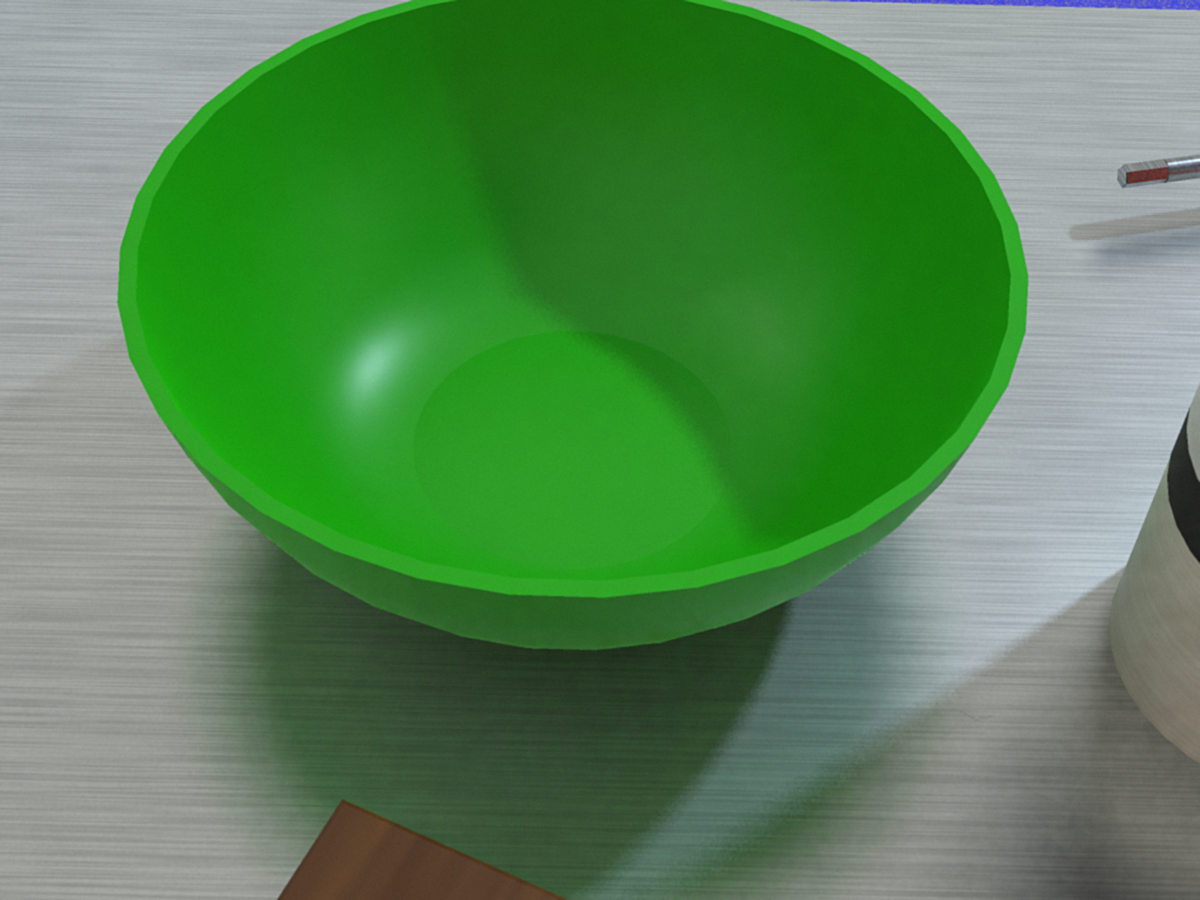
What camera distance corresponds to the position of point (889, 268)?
0.33 m

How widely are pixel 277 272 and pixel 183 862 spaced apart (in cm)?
11.4

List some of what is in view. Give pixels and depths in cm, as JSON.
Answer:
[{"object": "bowl", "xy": [572, 310], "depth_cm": 35.7}]

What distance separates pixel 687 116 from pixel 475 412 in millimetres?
76

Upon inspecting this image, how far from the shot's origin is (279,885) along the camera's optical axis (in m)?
0.28

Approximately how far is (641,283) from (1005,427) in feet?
0.26

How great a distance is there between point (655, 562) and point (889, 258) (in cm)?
7.5

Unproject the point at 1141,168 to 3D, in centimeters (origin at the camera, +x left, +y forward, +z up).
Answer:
(-11.9, 37.8, 6.2)

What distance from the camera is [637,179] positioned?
358 mm

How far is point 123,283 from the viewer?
284 millimetres

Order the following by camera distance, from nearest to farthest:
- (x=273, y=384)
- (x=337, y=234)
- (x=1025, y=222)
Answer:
(x=273, y=384) → (x=337, y=234) → (x=1025, y=222)

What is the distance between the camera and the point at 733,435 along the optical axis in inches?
13.24

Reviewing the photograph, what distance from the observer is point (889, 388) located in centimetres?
32.0

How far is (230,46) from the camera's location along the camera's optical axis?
425 millimetres

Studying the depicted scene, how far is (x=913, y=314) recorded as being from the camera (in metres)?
0.32

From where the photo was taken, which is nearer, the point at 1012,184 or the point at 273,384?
the point at 273,384

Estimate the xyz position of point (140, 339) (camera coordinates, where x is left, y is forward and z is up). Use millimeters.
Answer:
(74, 276, 18)

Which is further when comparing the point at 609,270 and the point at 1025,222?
the point at 1025,222
